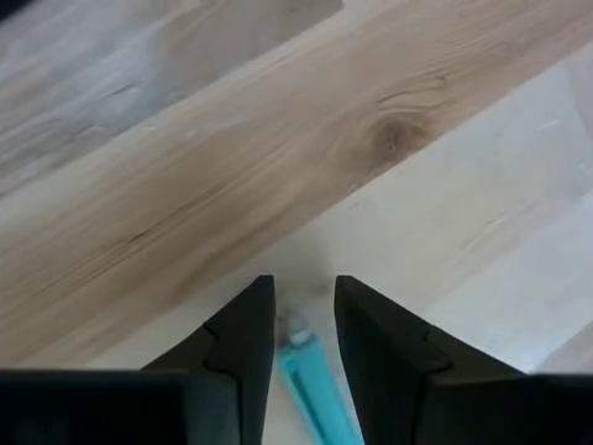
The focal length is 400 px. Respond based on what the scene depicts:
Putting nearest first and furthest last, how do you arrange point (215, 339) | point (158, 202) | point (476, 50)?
point (215, 339)
point (158, 202)
point (476, 50)

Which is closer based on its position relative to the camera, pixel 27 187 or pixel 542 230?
pixel 27 187

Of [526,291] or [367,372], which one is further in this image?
[526,291]

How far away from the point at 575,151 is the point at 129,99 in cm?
13.2

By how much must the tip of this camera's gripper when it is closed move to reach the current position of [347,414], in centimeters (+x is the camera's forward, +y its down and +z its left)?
(0.8, 3.6, -1.2)

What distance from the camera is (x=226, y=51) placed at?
9.4 centimetres

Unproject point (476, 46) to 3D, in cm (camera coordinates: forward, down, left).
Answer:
(11.4, -4.9, -5.0)

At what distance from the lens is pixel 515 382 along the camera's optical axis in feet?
0.14

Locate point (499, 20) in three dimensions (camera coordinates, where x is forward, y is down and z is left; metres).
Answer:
(0.116, -0.057, -0.057)

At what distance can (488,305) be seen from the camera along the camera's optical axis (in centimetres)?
12.9

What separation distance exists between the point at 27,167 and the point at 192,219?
3.8cm

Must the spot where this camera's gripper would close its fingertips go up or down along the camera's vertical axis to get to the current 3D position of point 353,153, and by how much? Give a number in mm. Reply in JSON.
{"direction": "up", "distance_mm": 38}

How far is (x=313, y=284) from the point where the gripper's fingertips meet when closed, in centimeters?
0.4

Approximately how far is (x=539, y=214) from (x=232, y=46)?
106mm

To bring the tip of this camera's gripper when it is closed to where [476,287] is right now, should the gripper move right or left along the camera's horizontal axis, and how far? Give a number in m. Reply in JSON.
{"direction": "right", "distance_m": 0.053}

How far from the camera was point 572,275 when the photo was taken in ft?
0.45

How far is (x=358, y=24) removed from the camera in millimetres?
103

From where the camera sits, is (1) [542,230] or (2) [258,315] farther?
(1) [542,230]

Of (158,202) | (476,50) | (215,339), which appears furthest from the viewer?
(476,50)

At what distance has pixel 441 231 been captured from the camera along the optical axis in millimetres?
120

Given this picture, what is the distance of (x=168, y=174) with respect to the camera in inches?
3.67

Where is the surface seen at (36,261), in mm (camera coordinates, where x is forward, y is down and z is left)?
(87, 9, 59)

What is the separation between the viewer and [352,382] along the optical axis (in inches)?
3.58

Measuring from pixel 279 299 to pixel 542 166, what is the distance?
3.59 inches

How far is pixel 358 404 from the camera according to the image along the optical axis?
0.09 meters

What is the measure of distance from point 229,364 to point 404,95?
0.08 meters

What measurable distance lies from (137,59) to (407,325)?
0.08 metres
